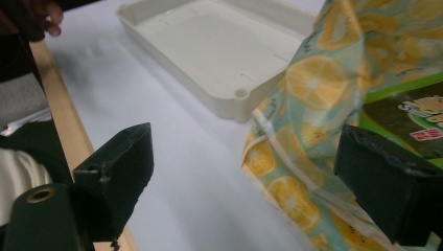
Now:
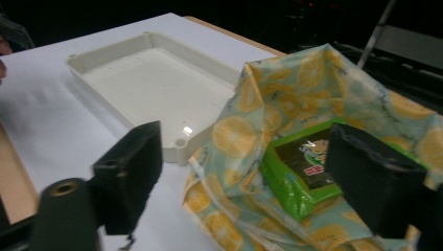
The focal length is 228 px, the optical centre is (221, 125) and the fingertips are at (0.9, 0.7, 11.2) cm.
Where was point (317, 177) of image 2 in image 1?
[434, 144]
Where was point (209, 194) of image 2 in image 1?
[280, 154]
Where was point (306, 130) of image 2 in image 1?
[407, 84]
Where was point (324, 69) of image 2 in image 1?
out of view
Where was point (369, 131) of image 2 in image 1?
out of view
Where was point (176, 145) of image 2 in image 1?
[235, 96]
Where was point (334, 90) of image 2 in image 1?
out of view
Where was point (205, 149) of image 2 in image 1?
[272, 100]
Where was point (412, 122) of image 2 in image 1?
out of view
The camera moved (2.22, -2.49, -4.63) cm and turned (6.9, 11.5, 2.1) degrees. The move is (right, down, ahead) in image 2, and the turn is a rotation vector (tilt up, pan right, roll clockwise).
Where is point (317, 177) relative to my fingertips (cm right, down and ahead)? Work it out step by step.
Match in image 1: (434, 144)
Lens distortion: small
Without the rotation = (434, 144) rotated by (-6.9, -11.5, -2.1) degrees = (364, 161)
Parallax in x = 364 − 317 = 47 px
Pixels from centre = 364 − 221 = 143 px
Depth = (focal length × move right − pixels from centre × move ahead) / parallax = (228 × 2.22 − 143 × (-4.63)) / 47 = (506.16 − (-662.09)) / 47 = 1168.25 / 47 = 24.9 cm
Right of the camera ≈ 10.6 cm
Down from the camera ≈ 5.8 cm
From the fingertips = (right, down, depth) − fingertips = (10.6, 5.8, 24.9) − (0.9, 0.7, 11.2) = (9.7, 5.1, 13.7) cm
Between the fingers? no
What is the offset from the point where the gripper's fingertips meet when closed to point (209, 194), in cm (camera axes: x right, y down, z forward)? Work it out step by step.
Match in image 1: (280, 154)
Lens distortion: small
Without the rotation = (280, 154) rotated by (-6.9, -11.5, -2.1) degrees = (235, 180)
Parallax in x = 235 − 209 = 26 px
Pixels from centre = 235 − 221 = 14 px
Depth = (focal length × move right − pixels from centre × move ahead) / parallax = (228 × 2.22 − 14 × (-4.63)) / 26 = (506.16 − (-64.82)) / 26 = 570.98 / 26 = 22.0 cm
Right of the camera = (x − centre x) × depth / focal length = (209 − 221) × 22.0 / 228 = -1.2 cm
Down from the camera = (y − centre y) × depth / focal length = (194 − 125) × 22.0 / 228 = 6.7 cm
From the fingertips = (right, down, depth) − fingertips = (-1.2, 6.7, 22.0) − (0.9, 0.7, 11.2) = (-2.1, 6.0, 10.8) cm
Between the fingers? no
